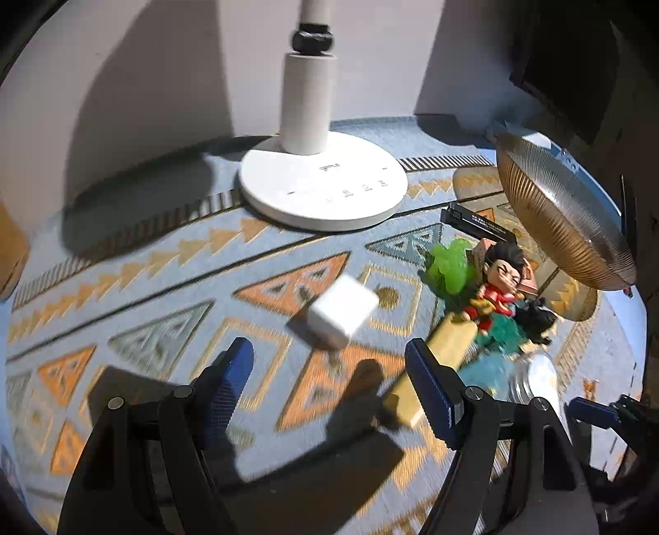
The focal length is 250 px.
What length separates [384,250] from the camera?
0.186m

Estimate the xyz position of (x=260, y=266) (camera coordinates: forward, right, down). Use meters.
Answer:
(0.167, -0.045, -0.006)

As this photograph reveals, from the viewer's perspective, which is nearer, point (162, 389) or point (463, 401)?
point (463, 401)

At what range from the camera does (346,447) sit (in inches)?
4.24

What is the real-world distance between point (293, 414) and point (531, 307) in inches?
6.70

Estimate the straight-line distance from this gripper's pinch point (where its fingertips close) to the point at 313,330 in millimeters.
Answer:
14

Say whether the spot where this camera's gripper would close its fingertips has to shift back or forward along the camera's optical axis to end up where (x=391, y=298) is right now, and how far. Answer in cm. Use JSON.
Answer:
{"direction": "forward", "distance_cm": 3.2}

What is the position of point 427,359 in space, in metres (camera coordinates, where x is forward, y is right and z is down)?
(0.093, 0.041, 0.034)

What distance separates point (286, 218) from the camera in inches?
7.13

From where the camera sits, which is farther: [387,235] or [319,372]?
[387,235]

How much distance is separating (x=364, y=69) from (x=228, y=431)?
371mm

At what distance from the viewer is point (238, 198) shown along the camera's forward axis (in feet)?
0.669

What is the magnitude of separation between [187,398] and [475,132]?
591 mm

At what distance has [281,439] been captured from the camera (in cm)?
10.7

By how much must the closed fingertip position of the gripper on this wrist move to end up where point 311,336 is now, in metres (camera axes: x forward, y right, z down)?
(0.012, -0.009, 0.001)

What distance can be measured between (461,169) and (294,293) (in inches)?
11.30

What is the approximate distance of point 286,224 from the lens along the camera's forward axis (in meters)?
0.191

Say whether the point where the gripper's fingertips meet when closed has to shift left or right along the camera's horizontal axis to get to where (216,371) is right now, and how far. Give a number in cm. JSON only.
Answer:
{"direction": "left", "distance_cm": 4.3}

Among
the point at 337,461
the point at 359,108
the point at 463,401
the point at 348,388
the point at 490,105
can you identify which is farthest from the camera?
the point at 490,105

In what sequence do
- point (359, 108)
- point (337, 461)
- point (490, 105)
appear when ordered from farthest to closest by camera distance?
point (490, 105) → point (359, 108) → point (337, 461)

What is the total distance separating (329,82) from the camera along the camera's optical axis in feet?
0.558

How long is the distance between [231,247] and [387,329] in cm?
12.1

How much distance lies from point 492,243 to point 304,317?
0.536 feet

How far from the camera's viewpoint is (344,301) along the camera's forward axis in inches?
4.98

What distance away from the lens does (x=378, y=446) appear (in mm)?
109

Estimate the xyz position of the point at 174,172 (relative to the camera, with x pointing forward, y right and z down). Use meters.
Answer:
(0.218, -0.163, -0.110)
